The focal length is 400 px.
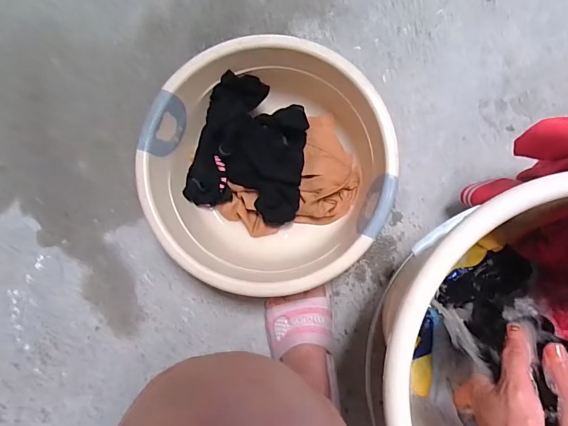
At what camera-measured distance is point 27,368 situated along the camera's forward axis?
2.041 feet

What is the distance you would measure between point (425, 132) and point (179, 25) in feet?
1.36

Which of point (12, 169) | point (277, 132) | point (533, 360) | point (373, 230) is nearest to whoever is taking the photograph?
point (533, 360)

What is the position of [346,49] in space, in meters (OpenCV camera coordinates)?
(0.097, -0.251, 0.608)

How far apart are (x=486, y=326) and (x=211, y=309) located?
0.38 m

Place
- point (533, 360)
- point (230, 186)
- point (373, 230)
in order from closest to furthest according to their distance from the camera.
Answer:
point (533, 360) → point (373, 230) → point (230, 186)

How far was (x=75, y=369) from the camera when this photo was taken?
1.950 feet

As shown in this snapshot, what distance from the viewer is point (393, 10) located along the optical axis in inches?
23.81

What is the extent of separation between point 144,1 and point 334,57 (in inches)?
13.80

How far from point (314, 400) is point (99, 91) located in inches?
23.26

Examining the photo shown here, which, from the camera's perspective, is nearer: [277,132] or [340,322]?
[277,132]

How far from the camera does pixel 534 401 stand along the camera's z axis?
0.29 meters

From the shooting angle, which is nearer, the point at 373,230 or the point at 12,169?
the point at 373,230

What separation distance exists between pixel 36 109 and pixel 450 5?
643 millimetres

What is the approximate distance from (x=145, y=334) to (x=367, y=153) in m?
0.42

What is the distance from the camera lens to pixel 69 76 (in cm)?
63.2

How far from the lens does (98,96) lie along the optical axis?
2.025ft

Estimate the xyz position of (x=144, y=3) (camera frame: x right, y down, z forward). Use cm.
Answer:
(-21.7, -32.9, 64.5)

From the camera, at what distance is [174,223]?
1.706 feet

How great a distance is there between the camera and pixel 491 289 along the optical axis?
458 mm

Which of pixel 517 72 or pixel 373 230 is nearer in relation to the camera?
pixel 373 230

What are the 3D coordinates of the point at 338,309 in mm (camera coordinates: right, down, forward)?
(81, 141, 585)

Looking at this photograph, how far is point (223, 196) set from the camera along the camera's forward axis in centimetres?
58.0
